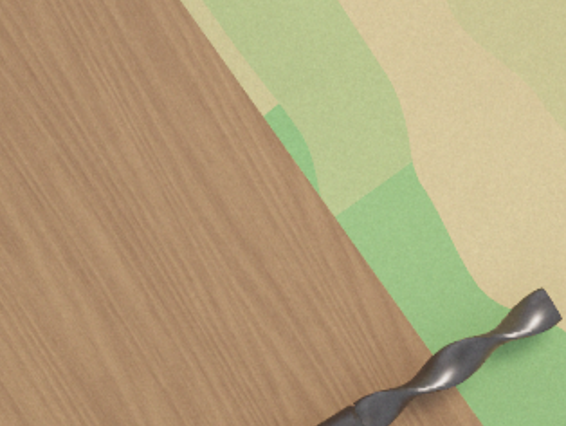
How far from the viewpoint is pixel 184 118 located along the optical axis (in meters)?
0.186

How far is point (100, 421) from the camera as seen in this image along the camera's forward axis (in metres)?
0.196

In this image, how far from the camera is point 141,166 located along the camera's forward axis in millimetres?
188

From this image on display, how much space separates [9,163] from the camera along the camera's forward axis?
189 millimetres

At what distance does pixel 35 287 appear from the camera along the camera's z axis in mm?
193

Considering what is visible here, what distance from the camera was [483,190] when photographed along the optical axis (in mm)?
184

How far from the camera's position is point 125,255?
0.191 metres

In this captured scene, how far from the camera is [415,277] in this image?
188 millimetres

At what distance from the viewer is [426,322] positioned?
0.189 metres
